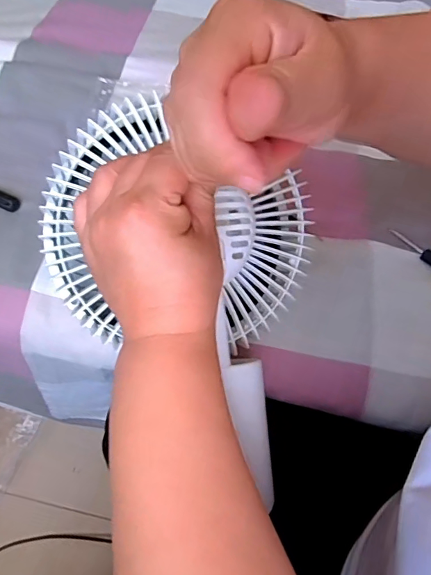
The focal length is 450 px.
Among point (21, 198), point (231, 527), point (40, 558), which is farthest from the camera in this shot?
point (40, 558)

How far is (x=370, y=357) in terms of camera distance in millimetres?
440

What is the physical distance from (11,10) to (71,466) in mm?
770

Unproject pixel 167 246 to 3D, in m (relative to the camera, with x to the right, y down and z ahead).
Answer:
(-0.024, -0.021, 0.215)

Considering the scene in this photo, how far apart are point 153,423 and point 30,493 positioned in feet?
2.051

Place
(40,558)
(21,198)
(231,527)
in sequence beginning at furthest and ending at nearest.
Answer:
(40,558), (21,198), (231,527)

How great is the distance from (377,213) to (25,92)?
0.482 m

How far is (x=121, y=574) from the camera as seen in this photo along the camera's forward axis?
0.629 feet

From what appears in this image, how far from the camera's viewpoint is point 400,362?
1.454 feet

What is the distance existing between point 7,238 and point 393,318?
40.7cm

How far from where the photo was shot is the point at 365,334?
0.453 metres

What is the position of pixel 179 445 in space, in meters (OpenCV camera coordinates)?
(-0.018, 0.069, 0.201)

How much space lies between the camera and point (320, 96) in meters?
0.163

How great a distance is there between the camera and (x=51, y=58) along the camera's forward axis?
622mm

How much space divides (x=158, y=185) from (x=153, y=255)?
0.035 meters

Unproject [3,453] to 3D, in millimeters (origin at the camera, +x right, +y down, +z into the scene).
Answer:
(-347, 268, 704)

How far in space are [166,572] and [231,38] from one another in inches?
7.71

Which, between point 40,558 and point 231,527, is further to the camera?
point 40,558

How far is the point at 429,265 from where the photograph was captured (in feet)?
1.656

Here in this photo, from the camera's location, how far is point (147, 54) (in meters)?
0.654

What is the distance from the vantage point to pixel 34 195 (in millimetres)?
495

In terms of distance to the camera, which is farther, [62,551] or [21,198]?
[62,551]
